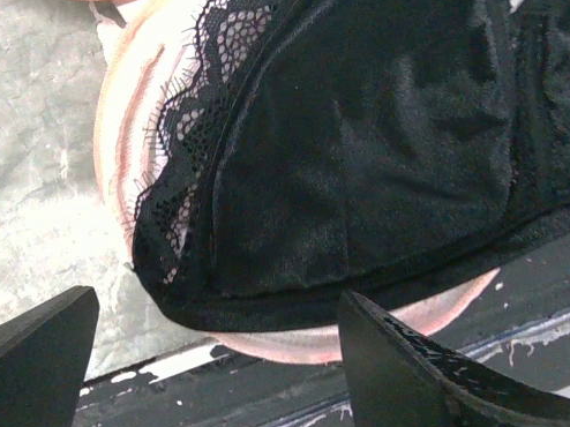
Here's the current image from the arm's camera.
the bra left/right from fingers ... Right: 68 mm
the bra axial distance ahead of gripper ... 68 mm
